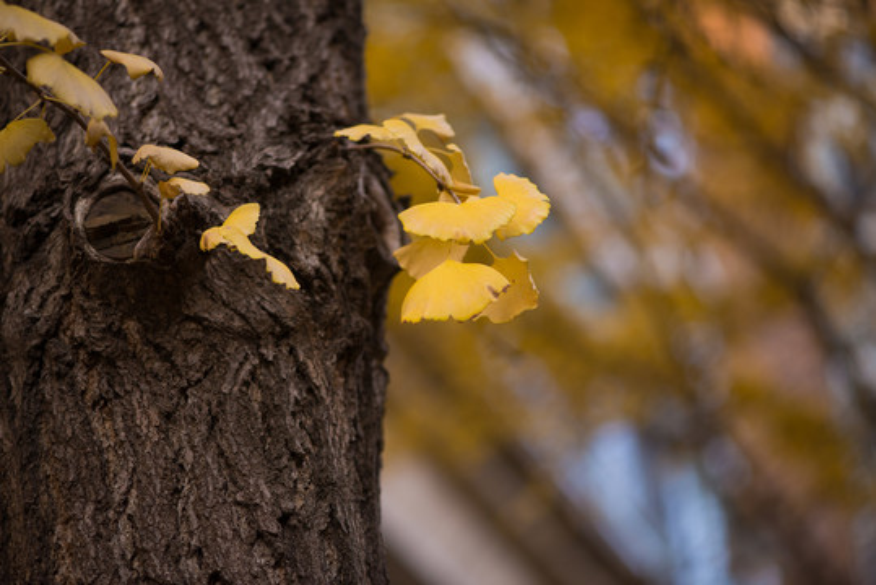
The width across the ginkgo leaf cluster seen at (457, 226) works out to 92 mm.
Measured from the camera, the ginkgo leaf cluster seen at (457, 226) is 667 mm away.
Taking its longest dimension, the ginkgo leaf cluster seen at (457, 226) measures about 135 mm.
